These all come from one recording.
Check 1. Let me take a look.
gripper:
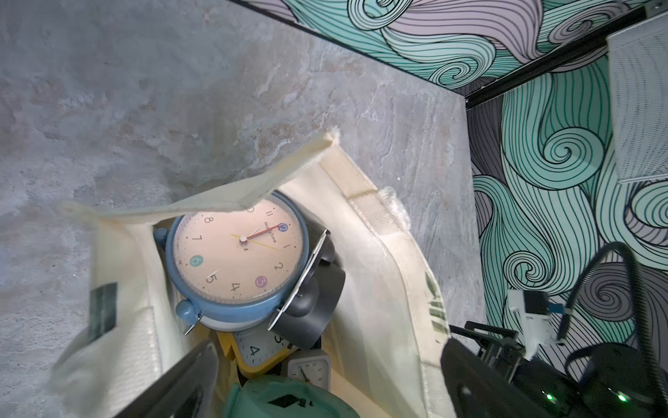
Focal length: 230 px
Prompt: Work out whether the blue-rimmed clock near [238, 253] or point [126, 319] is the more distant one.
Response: the blue-rimmed clock near [238, 253]

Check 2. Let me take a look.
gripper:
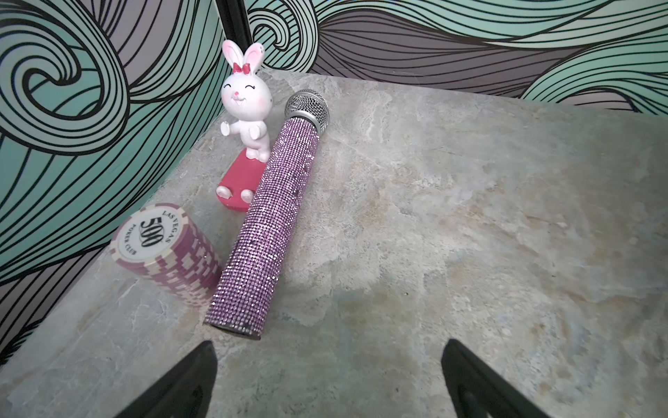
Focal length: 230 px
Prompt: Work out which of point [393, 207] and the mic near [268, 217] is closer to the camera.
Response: the mic near [268, 217]

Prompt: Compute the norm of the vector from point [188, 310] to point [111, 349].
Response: 0.052 metres

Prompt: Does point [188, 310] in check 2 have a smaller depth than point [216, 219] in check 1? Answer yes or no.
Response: yes

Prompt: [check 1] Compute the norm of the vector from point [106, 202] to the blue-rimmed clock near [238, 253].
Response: 0.203 metres

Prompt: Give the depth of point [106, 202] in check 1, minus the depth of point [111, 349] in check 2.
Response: 0.117 metres

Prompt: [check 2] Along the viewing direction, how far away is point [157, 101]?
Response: 0.278 metres

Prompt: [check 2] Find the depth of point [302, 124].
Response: 0.235 metres

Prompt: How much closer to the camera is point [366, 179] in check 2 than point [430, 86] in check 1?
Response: 0.379 metres

